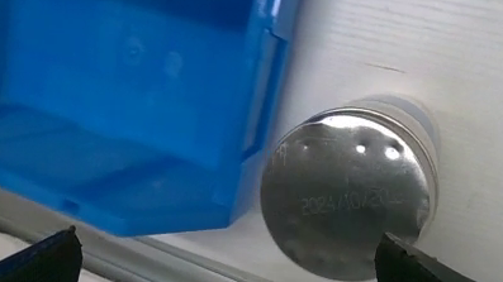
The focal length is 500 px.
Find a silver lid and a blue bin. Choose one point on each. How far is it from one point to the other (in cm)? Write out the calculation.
Silver lid: pixel (350, 177), depth: about 15.7 cm
Blue bin: pixel (74, 42), depth: about 35.7 cm
Difference in the image plane: about 18.8 cm
Depth difference = 35.7 - 15.7 = 20.0 cm
Distance = sqrt(difference in the image plane^2 + depth difference^2) = sqrt(18.8^2 + 20.0^2) = 27.4 cm
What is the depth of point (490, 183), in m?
0.282
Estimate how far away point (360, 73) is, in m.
0.295
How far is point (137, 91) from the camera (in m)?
0.348
